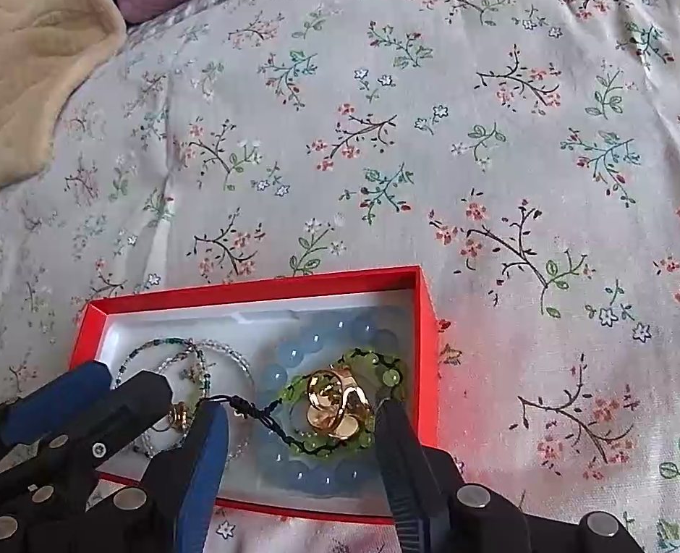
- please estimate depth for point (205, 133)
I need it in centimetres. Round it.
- 32 centimetres
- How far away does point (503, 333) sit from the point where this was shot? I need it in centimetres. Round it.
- 19 centimetres
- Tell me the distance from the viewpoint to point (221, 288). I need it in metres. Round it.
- 0.19 metres
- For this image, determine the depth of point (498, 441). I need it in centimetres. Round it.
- 17 centimetres
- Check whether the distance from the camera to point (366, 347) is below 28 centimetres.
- yes
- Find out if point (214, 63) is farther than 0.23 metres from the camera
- yes
